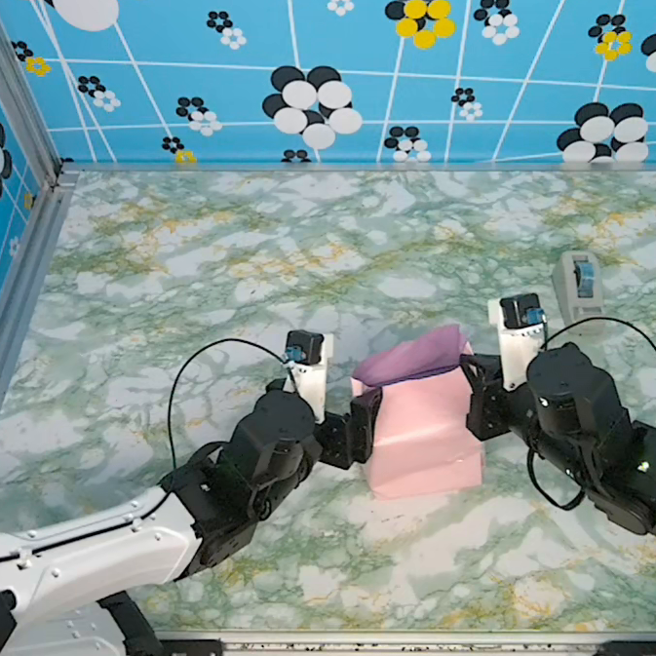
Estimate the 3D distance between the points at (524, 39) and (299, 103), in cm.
36.7
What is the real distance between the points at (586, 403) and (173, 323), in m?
0.638
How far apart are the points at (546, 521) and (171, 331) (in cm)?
56.0
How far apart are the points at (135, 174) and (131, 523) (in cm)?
75.9
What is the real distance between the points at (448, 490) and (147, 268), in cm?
55.0
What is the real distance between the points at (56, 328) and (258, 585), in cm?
46.8
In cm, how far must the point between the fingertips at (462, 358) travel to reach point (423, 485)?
17.7
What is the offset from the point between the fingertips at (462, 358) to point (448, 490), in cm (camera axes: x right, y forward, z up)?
-0.7, 6.2, -17.3
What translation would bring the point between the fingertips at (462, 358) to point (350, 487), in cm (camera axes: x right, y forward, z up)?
-12.7, 7.9, -17.5
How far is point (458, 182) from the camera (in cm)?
122.0
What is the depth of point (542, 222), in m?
1.159
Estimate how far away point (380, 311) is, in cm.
105.3
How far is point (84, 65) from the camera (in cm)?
111.4
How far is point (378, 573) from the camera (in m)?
0.825
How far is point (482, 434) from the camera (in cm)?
71.8
